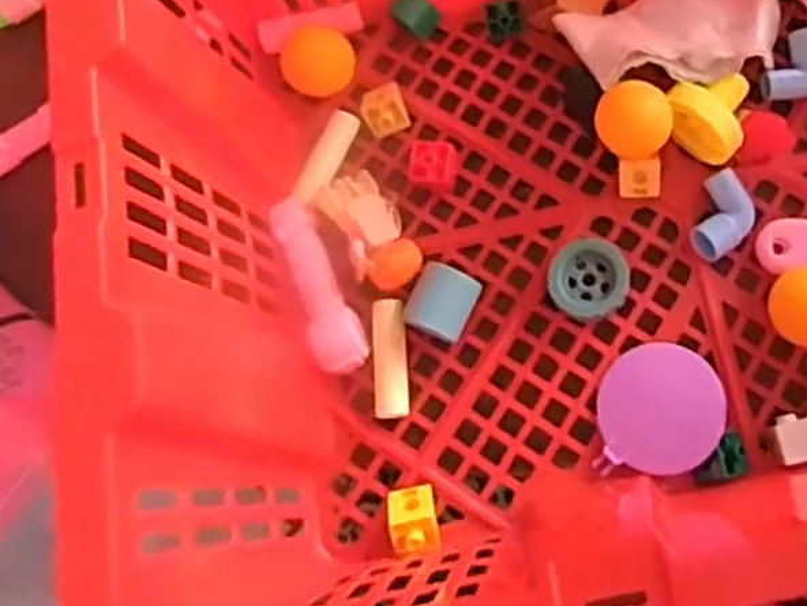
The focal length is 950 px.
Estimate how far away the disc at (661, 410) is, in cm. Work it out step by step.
Edges: (661, 342), (661, 478)
Real span ≈ 6.2 cm
Span in the image = 478 − 342 = 136 px
Distance from the camera = focal length × real span ÷ span in the image = 950 × 6.2 ÷ 136 = 43.3 cm
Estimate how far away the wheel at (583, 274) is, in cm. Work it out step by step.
Edges: (589, 237), (589, 321)
Real span ≈ 4.1 cm
Span in the image = 321 − 237 = 84 px
Distance from the camera = focal length × real span ÷ span in the image = 950 × 4.1 ÷ 84 = 46.4 cm
